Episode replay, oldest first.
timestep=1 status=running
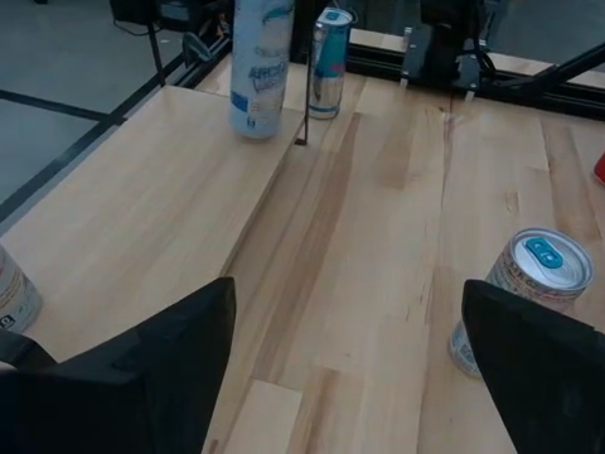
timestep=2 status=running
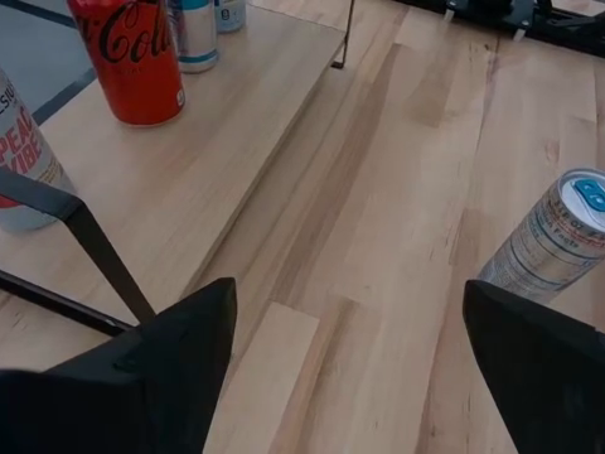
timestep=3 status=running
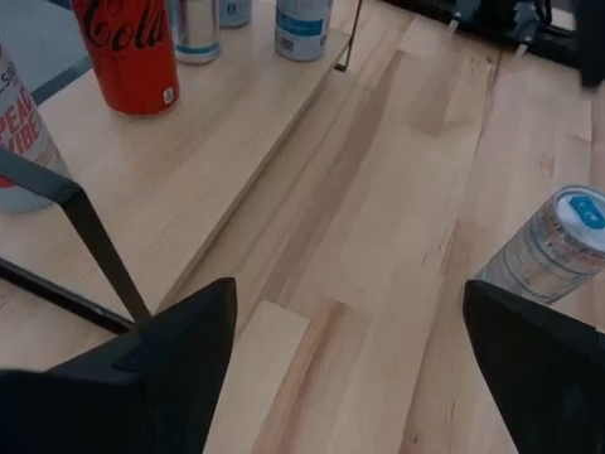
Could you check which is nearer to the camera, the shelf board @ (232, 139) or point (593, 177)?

Of the shelf board @ (232, 139) and point (593, 177), the lower depth value goes to the shelf board @ (232, 139).

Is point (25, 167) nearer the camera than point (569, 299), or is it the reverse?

Checking point (25, 167) against point (569, 299), the one with less depth is point (25, 167).

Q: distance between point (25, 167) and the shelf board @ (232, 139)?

The Euclidean distance from point (25, 167) to the shelf board @ (232, 139) measures 22.1 cm.

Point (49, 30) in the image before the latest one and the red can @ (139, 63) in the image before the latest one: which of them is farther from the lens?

Between point (49, 30) in the image before the latest one and the red can @ (139, 63) in the image before the latest one, the greater distance from the camera belongs to point (49, 30) in the image before the latest one.

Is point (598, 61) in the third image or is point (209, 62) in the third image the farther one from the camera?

As for point (598, 61) in the third image and point (209, 62) in the third image, the farther away is point (209, 62) in the third image.

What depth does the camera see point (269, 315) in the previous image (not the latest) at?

From where the picture was taken, point (269, 315) in the previous image (not the latest) is about 32.7 cm away.

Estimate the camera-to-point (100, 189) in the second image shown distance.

The z-distance from the camera to point (100, 189) in the second image shown is 33.3 cm.

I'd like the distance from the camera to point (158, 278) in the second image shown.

The camera is separated from point (158, 278) in the second image shown by 29.1 cm.

